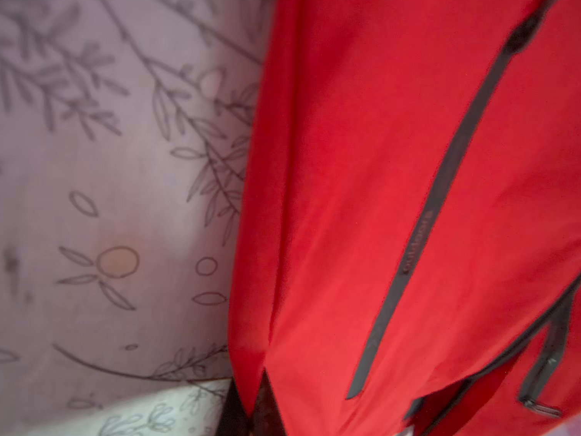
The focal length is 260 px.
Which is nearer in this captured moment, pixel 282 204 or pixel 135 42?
pixel 135 42

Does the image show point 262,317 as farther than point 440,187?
No

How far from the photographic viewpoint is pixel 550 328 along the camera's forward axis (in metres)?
0.237

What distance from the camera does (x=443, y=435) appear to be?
0.895 ft

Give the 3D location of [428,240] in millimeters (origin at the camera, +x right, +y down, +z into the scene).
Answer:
(59, 9, 122)

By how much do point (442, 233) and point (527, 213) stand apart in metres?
0.067

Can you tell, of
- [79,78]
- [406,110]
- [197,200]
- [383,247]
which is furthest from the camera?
[383,247]

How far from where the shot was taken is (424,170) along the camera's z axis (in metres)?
0.097

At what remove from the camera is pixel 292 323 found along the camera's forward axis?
8.9 centimetres

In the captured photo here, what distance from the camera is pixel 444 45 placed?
76 millimetres

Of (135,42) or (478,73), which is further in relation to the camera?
(478,73)

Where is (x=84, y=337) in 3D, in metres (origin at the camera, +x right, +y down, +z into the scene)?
(-0.049, 0.027, 0.054)

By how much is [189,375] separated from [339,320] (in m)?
0.061

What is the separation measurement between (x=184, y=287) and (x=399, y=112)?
0.244ft

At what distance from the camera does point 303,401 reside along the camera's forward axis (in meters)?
0.120

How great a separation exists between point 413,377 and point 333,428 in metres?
0.071

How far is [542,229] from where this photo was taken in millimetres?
166

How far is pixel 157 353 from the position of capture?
70 millimetres

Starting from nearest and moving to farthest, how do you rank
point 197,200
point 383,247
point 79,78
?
point 79,78
point 197,200
point 383,247

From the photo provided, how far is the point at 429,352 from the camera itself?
0.614ft

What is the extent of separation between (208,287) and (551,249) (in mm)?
209

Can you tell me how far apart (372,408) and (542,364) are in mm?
180

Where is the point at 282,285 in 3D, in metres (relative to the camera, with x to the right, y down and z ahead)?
(-0.003, 0.019, 0.077)
